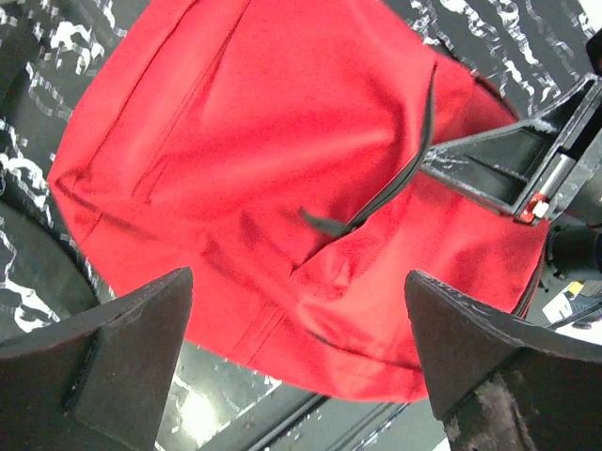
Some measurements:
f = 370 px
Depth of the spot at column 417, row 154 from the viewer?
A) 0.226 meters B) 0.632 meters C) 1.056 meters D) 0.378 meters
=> A)
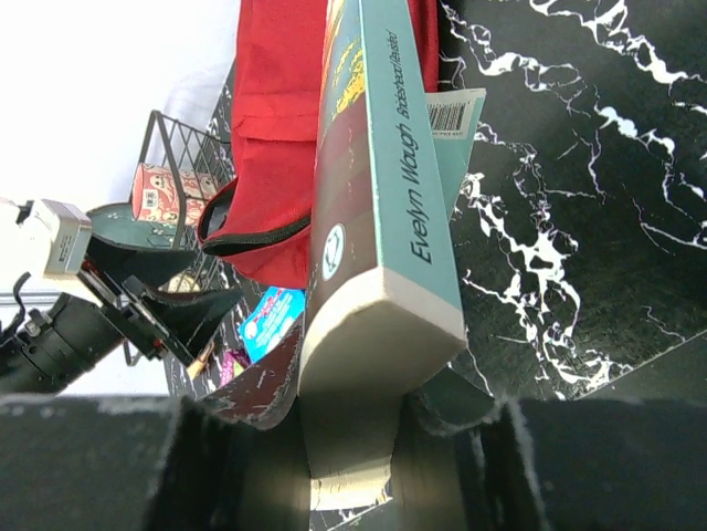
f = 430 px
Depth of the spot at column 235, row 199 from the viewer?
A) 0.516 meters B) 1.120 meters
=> A)
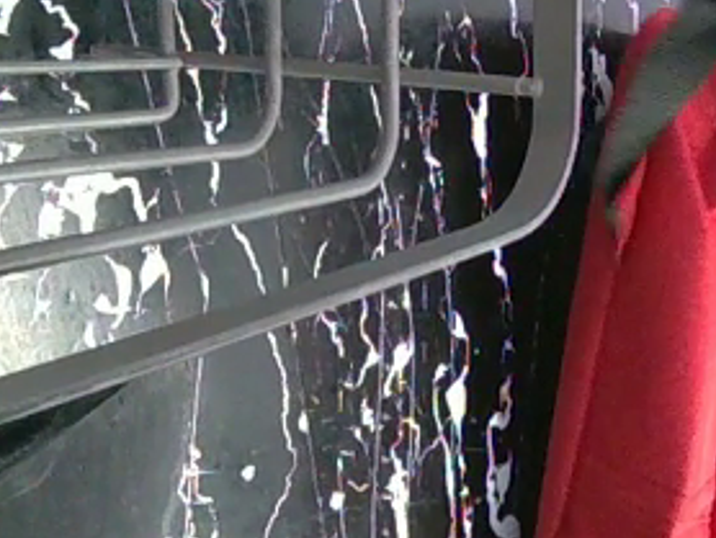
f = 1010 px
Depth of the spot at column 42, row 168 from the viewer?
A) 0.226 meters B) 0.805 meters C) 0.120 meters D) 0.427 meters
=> A)
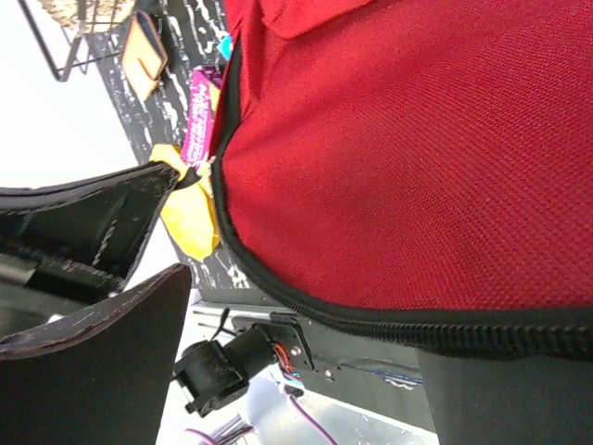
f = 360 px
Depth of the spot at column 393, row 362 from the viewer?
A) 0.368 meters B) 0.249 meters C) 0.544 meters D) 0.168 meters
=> A)
